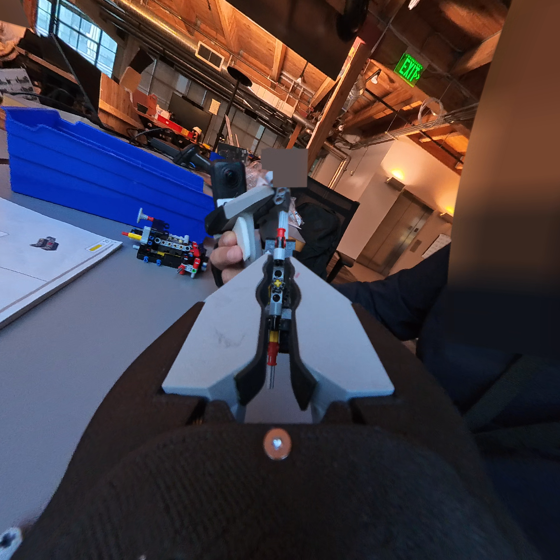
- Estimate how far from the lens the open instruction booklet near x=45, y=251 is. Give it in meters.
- 0.246 m
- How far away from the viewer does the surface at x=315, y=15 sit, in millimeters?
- 3093 mm
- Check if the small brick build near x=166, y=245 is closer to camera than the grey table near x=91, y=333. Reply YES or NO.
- NO
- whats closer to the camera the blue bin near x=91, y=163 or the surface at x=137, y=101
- the blue bin near x=91, y=163
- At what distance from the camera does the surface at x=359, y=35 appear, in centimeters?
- 301.9 cm
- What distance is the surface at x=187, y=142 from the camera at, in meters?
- 4.745 m
